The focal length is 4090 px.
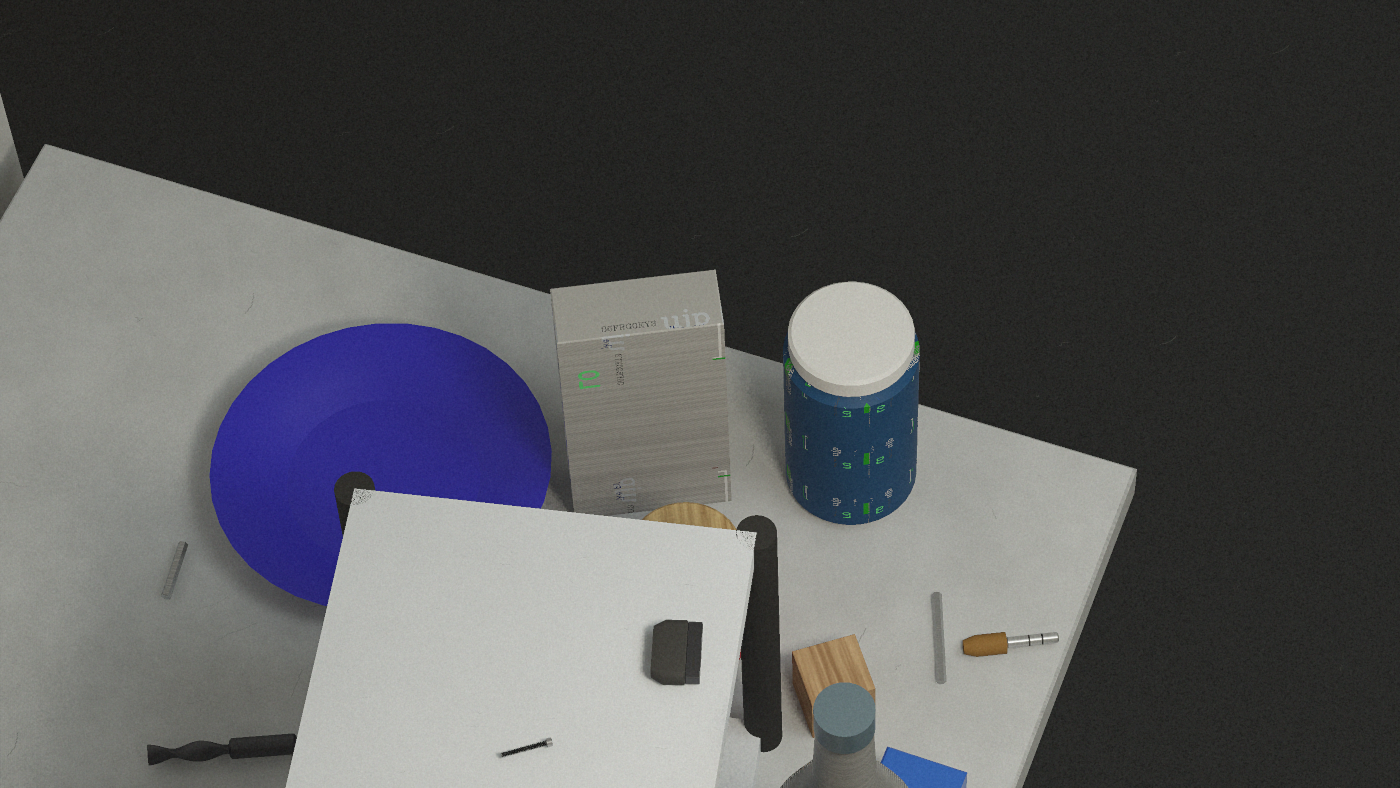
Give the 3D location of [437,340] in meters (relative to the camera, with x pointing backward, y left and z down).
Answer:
(-2.429, 0.156, -0.032)

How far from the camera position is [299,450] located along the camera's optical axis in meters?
2.408

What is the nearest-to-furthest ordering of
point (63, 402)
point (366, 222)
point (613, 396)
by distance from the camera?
point (613, 396)
point (63, 402)
point (366, 222)

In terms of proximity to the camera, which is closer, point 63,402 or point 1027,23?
point 63,402

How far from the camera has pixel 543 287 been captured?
10.809 ft

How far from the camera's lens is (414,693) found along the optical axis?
6.791ft

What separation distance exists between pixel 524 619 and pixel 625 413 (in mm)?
232

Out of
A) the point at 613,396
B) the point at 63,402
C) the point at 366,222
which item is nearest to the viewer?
the point at 613,396

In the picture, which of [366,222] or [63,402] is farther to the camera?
[366,222]

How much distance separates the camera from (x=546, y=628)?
2089 millimetres

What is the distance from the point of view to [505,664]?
2078 mm

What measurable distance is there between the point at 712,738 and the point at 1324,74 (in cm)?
150.1

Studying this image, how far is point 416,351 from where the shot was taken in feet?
7.972

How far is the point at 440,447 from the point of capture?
2406mm

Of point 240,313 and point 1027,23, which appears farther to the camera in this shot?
point 1027,23

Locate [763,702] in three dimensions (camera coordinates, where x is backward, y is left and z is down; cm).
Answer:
(-224.4, -3.5, 16.9)

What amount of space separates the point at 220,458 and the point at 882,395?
0.401m

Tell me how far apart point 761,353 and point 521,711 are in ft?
3.982

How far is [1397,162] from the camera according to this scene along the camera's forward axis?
3.339 meters

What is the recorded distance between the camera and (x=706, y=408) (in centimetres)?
230.0

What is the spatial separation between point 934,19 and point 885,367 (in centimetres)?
122.3

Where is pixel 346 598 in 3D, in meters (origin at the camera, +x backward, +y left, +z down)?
(-2.103, 0.182, 0.105)

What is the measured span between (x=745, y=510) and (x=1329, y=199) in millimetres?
1082
